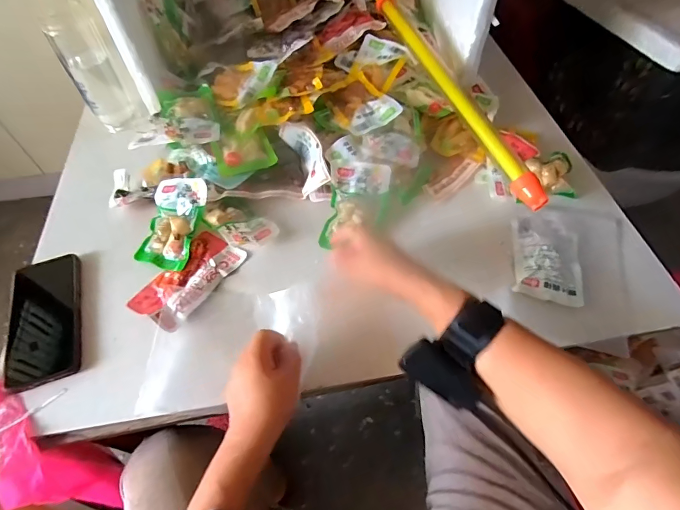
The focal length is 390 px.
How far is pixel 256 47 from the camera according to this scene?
0.649 meters

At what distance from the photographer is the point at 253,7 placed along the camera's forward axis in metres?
0.702

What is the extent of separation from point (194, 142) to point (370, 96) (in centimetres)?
26.7

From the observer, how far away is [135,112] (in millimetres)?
686

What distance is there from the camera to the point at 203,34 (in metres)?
0.709

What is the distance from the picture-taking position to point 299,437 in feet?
2.714

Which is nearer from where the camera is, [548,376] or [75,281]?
[548,376]

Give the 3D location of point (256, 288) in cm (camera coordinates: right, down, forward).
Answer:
(-10.2, 4.1, 47.9)

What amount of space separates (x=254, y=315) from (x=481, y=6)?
0.524 meters

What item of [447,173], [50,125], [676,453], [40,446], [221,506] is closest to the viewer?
[676,453]

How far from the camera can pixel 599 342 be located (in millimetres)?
429

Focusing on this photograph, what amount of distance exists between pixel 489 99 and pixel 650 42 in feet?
1.205

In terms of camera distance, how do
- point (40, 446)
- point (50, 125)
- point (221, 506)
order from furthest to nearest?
1. point (50, 125)
2. point (40, 446)
3. point (221, 506)

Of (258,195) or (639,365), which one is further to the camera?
(639,365)

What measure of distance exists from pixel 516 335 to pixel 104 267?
0.488m

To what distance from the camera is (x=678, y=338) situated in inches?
29.84

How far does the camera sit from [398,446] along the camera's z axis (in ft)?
2.576

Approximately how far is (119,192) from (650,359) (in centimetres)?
95.4

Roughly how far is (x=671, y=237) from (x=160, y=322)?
165.3cm

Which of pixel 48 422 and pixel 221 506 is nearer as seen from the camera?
pixel 221 506

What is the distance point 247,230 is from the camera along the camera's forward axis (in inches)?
20.41

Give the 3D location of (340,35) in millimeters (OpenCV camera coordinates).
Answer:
(0, -373, 663)

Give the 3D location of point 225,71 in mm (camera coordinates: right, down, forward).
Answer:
(-182, -292, 620)
